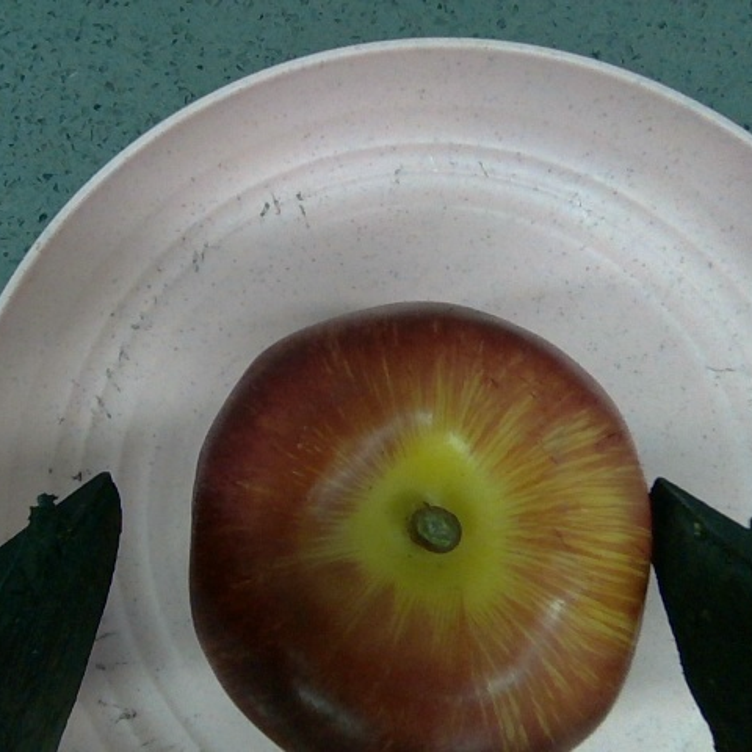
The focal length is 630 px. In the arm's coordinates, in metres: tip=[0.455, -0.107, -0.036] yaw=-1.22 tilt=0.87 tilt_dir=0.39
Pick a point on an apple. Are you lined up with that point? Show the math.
Apple: at (420, 552)
Going straight down, the gripper lands at: (379, 499)
Error right in the image ~ 0.004 m
Error up in the image ~ -0.009 m
Image right, in the arm's axes = (cos(yaw), sin(yaw)) = (cos(-1.22), sin(-1.22)) = (0.344, -0.939)
Image up, in the arm's axes = (-sin(yaw), cos(yaw)) = (0.939, 0.344)
Move = error right * image right + error up * image up = 0.004 * (0.344, -0.939) + (-0.009) * (0.939, 0.344) = (-0.007, -0.007) m
New position = tip + move = (0.455, -0.107) + (-0.007, -0.007) = (0.448, -0.114) m
Length of the move = sqrt((-0.007)**2 + (-0.007)**2) = 0.010 m
Lined up (within 0.02 m)? 0.010 < 0.02, so yes
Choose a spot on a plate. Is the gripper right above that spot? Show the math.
Plate: at (545, 188)
Going straight down, the gripper lands at: (379, 499)
Error right in the image ~ 0.048 m
Error up in the image ~ 0.088 m
Image right, in the arm's axes = (cos(yaw), sin(yaw)) = (cos(-1.22), sin(-1.22)) = (0.344, -0.939)
Image up, in the arm's axes = (-sin(yaw), cos(yaw)) = (0.939, 0.344)
Move = error right * image right + error up * image up = 0.048 * (0.344, -0.939) + 0.088 * (0.939, 0.344) = (0.099, -0.015) m
New position = tip + move = (0.455, -0.107) + (0.099, -0.015) = (0.554, -0.122) m
Length of the move = sqrt(0.099**2 + (-0.015)**2) = 0.100 m
Lined up (within 0.02 m)? 0.100 >= 0.02, so no
